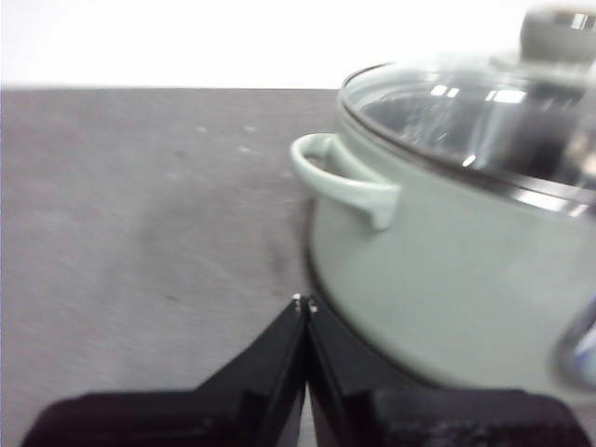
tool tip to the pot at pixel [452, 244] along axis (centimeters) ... 6.5
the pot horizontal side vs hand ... right
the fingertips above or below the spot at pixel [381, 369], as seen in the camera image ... above
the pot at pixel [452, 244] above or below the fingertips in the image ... above
